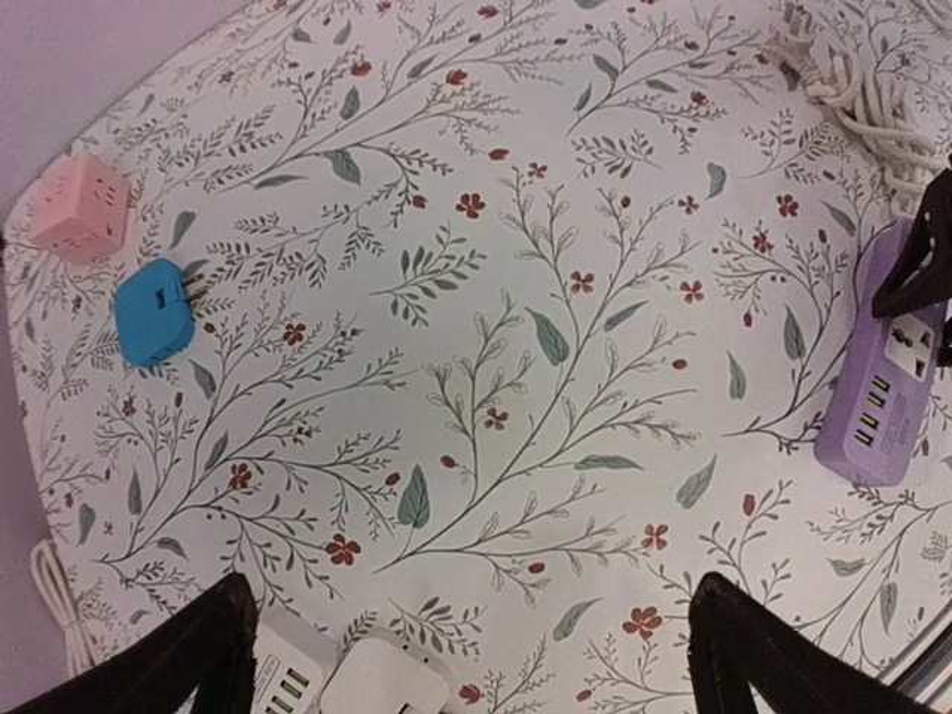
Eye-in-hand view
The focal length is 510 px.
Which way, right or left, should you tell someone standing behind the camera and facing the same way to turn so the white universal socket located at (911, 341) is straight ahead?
right
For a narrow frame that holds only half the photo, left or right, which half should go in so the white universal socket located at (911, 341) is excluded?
left
